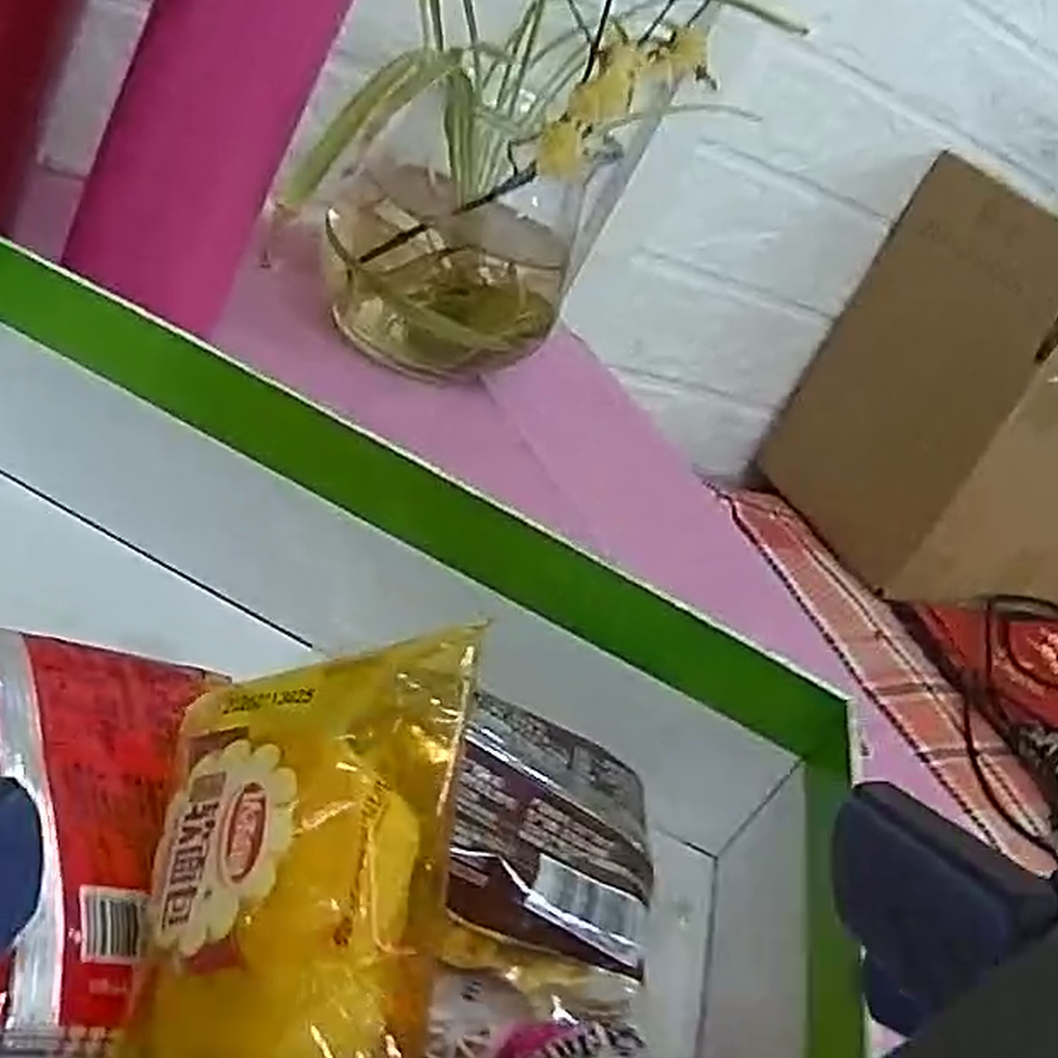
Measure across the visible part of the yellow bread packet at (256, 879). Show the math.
Actual span: about 5.2 cm
Edge pixels: (156, 866), (442, 905)
Span in pixels = sqrt((442 - 156)^2 + (905 - 866)^2) = 289 px
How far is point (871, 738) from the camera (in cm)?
45.1
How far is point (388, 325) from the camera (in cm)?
52.9
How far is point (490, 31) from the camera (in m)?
0.581
